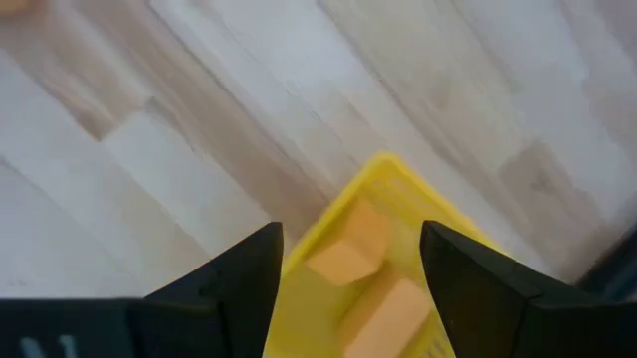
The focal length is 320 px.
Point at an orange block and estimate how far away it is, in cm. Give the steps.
Position in the image: (348, 259)
Opposite edges: (329, 280), (383, 214)
Apparent size = sqrt((383 - 329)**2 + (280 - 214)**2) = 85 px
Actual size ~ 5.4 cm
Depth = focal length * actual size / apparent size = 320 * 5.4 / 85 = 20.3 cm
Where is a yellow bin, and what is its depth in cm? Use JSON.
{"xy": [313, 302], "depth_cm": 21.4}
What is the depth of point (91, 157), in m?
0.192
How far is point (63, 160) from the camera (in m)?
0.190
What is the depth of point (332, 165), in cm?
20.9
